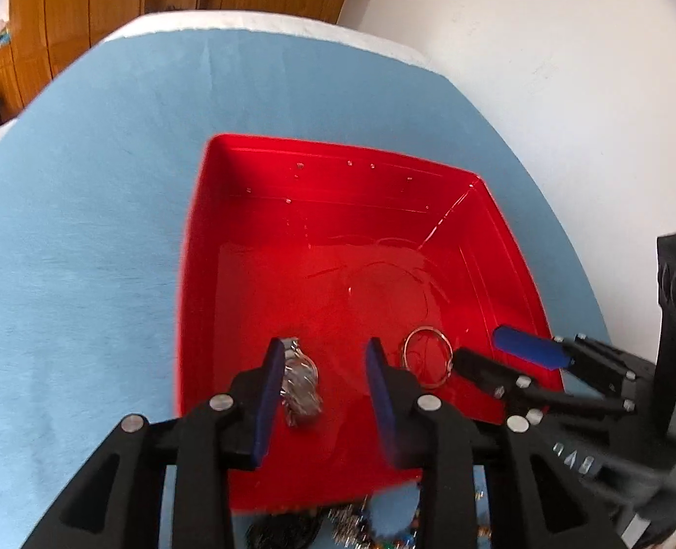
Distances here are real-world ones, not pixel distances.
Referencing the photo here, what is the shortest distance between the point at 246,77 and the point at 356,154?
1.008ft

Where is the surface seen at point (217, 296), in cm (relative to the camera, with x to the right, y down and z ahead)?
(-9.0, 1.7, 21.2)

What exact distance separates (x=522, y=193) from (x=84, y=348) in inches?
26.11

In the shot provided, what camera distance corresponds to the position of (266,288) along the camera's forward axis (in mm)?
229

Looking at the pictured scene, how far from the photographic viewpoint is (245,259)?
0.236 m

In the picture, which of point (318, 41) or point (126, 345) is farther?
point (318, 41)

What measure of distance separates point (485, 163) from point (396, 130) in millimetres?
193

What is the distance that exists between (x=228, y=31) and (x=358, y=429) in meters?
0.808

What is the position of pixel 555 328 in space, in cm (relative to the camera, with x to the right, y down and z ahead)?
(29.3, 7.2, 32.4)

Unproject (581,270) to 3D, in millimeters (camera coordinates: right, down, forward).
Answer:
(469, -7, 438)

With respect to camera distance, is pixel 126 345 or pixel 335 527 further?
pixel 126 345

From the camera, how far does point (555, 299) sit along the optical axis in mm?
352

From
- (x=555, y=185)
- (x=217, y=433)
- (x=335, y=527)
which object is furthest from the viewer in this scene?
(x=555, y=185)

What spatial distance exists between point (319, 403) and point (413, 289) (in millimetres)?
136

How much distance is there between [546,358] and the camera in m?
0.145

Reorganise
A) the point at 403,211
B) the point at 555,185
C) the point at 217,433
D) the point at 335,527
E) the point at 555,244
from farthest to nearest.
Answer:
1. the point at 555,185
2. the point at 555,244
3. the point at 403,211
4. the point at 335,527
5. the point at 217,433

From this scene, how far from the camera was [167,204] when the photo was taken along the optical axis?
0.239m

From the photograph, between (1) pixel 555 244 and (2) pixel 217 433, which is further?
(1) pixel 555 244

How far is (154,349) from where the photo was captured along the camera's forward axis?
179 mm

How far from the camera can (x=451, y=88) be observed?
0.707 m

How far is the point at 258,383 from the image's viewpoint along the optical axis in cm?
8.8

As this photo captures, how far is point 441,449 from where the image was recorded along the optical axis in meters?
0.058

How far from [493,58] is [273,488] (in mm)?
985
